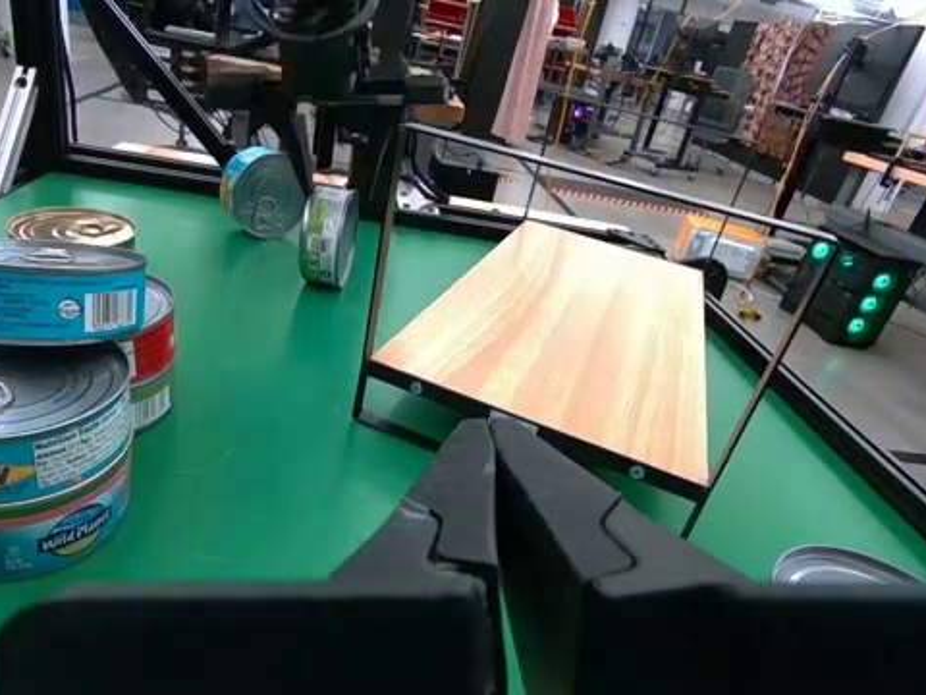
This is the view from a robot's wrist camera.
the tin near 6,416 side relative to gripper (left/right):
Left
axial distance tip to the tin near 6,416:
4.1 inches
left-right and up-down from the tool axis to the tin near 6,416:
Left: 6.3 inches, then down: 1.8 inches
